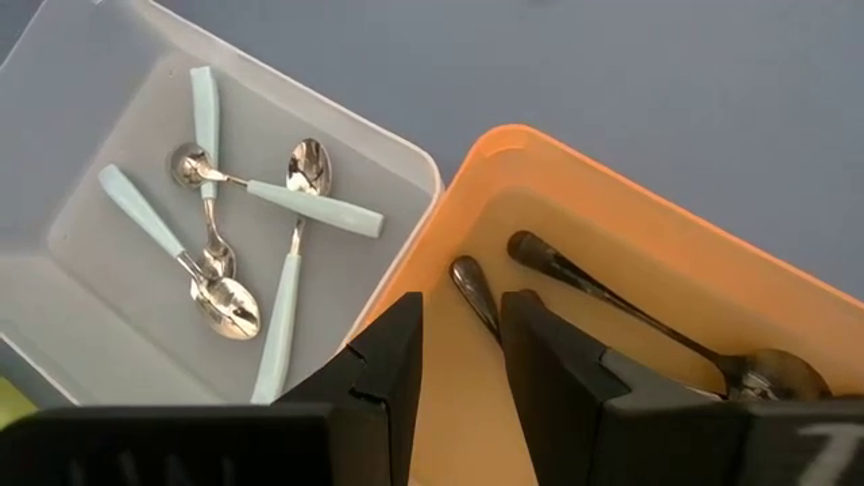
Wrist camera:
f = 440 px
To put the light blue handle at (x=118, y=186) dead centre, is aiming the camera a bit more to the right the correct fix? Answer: No
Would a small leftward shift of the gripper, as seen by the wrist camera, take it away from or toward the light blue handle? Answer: Toward
